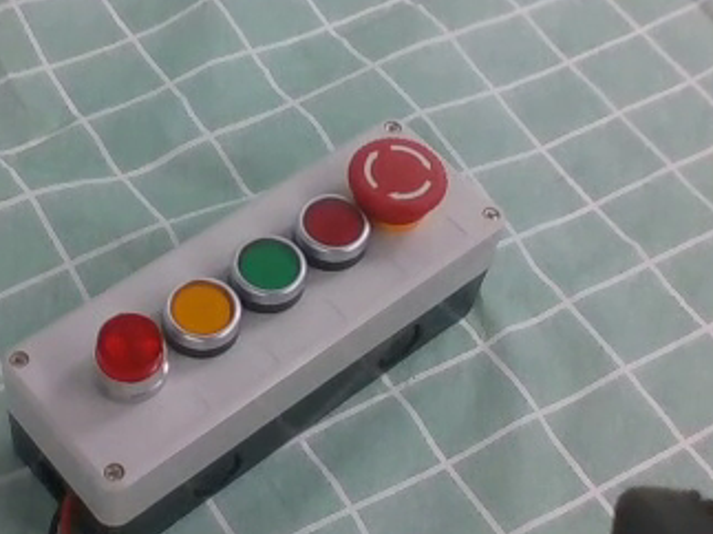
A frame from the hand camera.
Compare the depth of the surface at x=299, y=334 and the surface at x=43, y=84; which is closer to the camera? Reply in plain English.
In this photo, of the surface at x=299, y=334 and the surface at x=43, y=84, the one closer to the camera is the surface at x=299, y=334.
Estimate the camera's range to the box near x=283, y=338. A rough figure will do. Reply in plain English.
The camera sees the box near x=283, y=338 at a depth of 50 cm.
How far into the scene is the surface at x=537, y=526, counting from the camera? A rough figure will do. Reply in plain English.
The photo places the surface at x=537, y=526 at a depth of 54 cm.
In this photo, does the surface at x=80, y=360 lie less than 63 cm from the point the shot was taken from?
yes
